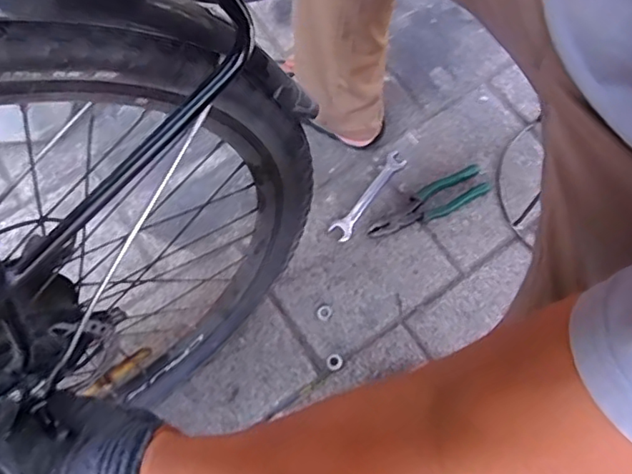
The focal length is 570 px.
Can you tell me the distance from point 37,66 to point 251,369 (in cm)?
57.7

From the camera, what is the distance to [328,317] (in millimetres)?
843

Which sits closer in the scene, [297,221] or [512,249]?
[297,221]

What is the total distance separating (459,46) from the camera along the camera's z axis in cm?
95.5

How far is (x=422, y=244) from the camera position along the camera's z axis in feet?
2.830

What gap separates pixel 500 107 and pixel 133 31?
714mm

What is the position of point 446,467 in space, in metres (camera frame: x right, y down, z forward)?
(0.062, 0.109, 0.272)

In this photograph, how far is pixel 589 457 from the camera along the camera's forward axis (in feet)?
0.781

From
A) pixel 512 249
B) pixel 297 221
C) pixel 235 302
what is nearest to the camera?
pixel 297 221

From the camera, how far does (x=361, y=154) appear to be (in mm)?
916

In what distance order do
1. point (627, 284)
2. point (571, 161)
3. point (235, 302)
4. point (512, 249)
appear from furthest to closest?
1. point (512, 249)
2. point (235, 302)
3. point (571, 161)
4. point (627, 284)

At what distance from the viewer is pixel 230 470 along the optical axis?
0.388 m

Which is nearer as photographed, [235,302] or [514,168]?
[235,302]

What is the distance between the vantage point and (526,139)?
90.7cm

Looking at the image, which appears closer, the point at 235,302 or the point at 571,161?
the point at 571,161

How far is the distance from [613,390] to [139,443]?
34.5 centimetres

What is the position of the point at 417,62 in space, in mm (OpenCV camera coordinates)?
(177, -304, 958)

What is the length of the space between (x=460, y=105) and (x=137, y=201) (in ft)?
1.828

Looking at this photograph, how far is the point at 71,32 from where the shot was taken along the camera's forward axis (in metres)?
0.337

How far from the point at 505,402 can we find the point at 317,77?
0.651m

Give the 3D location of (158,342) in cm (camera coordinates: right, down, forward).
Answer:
(-22.5, 15.1, 85.4)

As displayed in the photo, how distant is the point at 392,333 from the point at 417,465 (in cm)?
54.7

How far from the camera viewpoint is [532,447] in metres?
0.250
